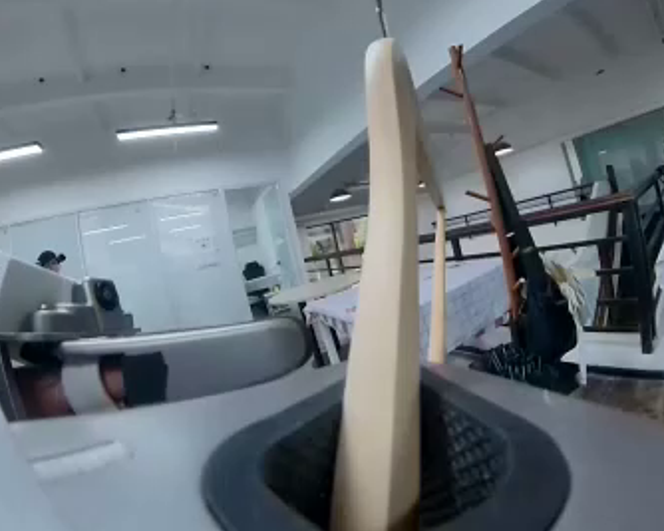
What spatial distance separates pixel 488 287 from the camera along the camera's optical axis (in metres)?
1.479

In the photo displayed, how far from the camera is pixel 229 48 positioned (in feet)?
9.951

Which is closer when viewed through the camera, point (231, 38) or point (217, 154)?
point (231, 38)

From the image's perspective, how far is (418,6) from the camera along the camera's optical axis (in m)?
1.726

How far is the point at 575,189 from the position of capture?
489.5cm

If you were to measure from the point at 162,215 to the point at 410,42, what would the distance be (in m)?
4.012

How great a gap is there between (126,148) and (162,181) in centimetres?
77.1

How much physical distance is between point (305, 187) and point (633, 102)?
592.2 centimetres

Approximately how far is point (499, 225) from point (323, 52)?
3.427 metres

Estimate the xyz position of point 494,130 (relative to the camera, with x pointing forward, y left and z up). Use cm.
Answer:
(558.7, -359.2, 301.0)

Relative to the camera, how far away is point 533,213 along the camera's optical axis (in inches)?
59.51

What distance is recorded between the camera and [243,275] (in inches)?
184.31

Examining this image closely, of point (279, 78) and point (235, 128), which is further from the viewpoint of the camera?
point (235, 128)

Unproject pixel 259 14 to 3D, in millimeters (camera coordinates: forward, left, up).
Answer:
(2552, 912, 2593)

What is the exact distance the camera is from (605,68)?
9.926ft

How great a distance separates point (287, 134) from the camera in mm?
4744

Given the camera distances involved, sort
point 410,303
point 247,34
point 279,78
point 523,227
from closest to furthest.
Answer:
point 410,303, point 523,227, point 247,34, point 279,78

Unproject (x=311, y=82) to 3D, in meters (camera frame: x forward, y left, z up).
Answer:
(3.588, 0.367, 2.420)

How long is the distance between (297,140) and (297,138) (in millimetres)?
31

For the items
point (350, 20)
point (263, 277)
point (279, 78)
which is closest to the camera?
point (350, 20)

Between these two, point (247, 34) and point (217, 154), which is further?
point (217, 154)

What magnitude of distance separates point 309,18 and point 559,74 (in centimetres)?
459.5

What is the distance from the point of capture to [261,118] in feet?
15.544
